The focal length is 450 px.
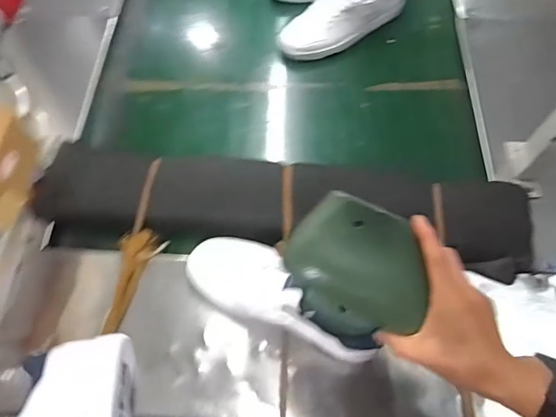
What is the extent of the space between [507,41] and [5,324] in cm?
108.4

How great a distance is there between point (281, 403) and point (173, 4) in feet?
2.893

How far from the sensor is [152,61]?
959mm

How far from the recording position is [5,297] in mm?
722

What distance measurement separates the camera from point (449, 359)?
0.450 meters

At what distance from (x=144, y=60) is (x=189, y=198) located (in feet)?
1.155

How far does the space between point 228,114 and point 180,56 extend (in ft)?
0.689

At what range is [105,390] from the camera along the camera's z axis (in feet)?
1.510

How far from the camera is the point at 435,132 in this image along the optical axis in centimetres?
88.6

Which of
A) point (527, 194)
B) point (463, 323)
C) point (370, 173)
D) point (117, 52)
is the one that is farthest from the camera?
point (117, 52)

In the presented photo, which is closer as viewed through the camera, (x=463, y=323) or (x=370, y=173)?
(x=463, y=323)

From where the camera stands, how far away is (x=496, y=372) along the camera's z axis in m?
0.431

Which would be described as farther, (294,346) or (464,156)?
(464,156)

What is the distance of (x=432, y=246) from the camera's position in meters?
0.471

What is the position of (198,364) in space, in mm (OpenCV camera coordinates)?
(-121, 232, 693)

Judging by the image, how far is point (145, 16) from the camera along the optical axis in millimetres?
986

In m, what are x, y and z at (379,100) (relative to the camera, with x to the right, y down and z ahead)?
(0.215, -0.232, 0.963)

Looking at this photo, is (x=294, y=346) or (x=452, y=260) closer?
(x=452, y=260)

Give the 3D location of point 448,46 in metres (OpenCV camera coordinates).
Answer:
(0.356, -0.341, 0.948)

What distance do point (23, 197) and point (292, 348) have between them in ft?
1.528

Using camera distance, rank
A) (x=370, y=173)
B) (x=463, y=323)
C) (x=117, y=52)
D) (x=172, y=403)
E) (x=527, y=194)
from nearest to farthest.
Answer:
(x=463, y=323), (x=172, y=403), (x=527, y=194), (x=370, y=173), (x=117, y=52)

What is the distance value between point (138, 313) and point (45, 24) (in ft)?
2.588

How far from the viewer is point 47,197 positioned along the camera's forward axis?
79.8cm
